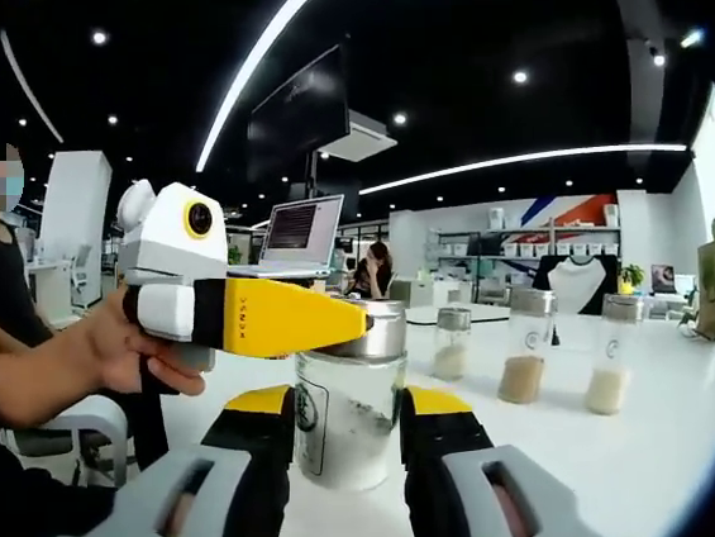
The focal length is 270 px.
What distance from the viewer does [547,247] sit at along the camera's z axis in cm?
394.4

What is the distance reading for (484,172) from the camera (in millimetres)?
4494

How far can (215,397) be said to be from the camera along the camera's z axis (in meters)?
0.217

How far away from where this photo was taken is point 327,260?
762 millimetres

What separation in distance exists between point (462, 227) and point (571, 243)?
2.356 meters

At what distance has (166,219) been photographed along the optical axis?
0.128 metres

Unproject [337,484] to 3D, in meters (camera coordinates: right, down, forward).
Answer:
(-0.008, 0.090, 0.085)

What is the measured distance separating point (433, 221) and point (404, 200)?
789 mm

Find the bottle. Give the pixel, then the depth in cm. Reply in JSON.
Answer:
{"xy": [349, 412], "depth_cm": 8.7}

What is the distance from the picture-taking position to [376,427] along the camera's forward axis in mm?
89

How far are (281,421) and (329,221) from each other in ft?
2.464

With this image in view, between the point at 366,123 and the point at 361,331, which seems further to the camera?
the point at 366,123

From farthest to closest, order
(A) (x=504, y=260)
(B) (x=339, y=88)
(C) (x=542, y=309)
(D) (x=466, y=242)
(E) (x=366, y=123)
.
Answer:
(D) (x=466, y=242) > (A) (x=504, y=260) > (E) (x=366, y=123) > (B) (x=339, y=88) > (C) (x=542, y=309)

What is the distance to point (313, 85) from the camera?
0.697 metres

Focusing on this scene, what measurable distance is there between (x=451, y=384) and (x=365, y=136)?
10.534ft

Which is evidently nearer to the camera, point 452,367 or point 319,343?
point 319,343

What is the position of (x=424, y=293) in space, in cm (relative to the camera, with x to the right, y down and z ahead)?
(90.4, 33.2, 352.0)

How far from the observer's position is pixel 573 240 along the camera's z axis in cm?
355.7

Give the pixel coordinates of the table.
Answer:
[654, 459]
